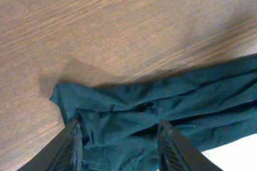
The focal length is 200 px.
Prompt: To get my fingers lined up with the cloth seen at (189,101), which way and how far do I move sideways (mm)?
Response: 117 millimeters right.

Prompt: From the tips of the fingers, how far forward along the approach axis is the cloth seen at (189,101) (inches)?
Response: 8.2 inches.

